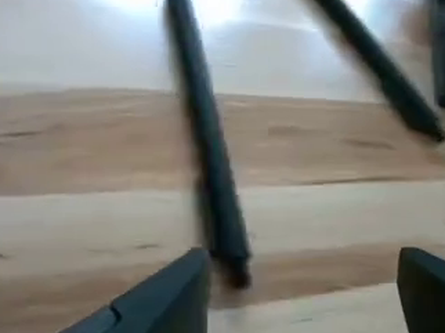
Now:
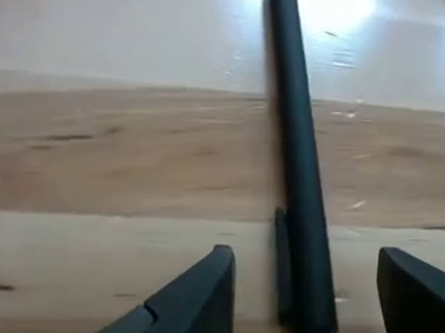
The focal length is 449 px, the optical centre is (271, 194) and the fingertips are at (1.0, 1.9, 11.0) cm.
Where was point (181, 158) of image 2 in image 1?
[114, 145]
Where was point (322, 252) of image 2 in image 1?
[234, 208]
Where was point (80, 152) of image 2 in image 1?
[33, 146]
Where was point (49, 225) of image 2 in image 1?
[19, 205]
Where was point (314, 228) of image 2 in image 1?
[226, 192]
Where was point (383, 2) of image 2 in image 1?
[256, 10]
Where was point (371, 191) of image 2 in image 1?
[260, 160]
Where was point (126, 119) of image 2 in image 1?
[64, 116]
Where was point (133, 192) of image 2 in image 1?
[81, 175]
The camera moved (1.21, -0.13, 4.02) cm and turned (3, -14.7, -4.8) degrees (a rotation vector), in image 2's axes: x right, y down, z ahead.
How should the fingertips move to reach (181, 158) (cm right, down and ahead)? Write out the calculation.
In image 1: (114, 145)
Lens distortion: small
With the camera's turn undone = (114, 145) rotated by (-3, 14.7, 4.8) degrees = (239, 163)
Parallax in x = 239 - 181 = 58 px
Pixels from centre = 239 - 271 = -32 px
Depth = (focal length * move right - pixels from centre * move ahead) / parallax = (449 * 1.21 - (-32) * 4.02) / 58 = (543.29 - (-128.64)) / 58 = 671.93 / 58 = 11.6 cm
Right of the camera = (x - centre x) * depth / focal length = (181 - 271) * 11.6 / 449 = -2.3 cm
Down from the camera = (y - centre y) * depth / focal length = (158 - 194) * 11.6 / 449 = -0.9 cm
Offset = (right, down, depth) - fingertips = (-2.3, -0.9, 11.6) - (1.0, 1.9, 11.0) = (-3.3, -2.8, 0.6) cm
Between the fingers? no
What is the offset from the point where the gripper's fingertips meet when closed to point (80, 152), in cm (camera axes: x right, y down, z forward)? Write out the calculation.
In image 1: (33, 146)
Lens distortion: small
With the camera's turn undone = (33, 146) rotated by (-3, 14.7, 4.8) degrees = (169, 160)
Parallax in x = 169 - 80 = 89 px
Pixels from centre = 169 - 271 = -102 px
Depth = (focal length * move right - pixels from centre * move ahead) / parallax = (449 * 1.21 - (-102) * 4.02) / 89 = (543.29 - (-410.04)) / 89 = 953.33 / 89 = 10.7 cm
Right of the camera = (x - centre x) * depth / focal length = (80 - 271) * 10.7 / 449 = -4.6 cm
Down from the camera = (y - centre y) * depth / focal length = (152 - 194) * 10.7 / 449 = -1.0 cm
Offset = (right, down, depth) - fingertips = (-4.6, -1.0, 10.7) - (1.0, 1.9, 11.0) = (-5.6, -2.9, -0.3) cm
Between the fingers? no
